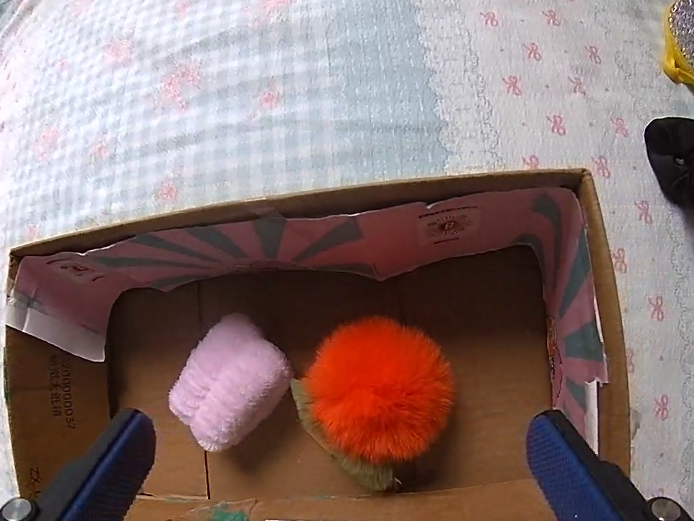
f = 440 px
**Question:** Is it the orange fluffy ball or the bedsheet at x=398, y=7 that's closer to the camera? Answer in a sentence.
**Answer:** The nearer one is the orange fluffy ball.

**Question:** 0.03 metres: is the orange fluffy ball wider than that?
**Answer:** yes

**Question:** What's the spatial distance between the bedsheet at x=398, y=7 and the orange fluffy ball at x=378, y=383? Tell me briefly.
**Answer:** Around 0.274 metres.

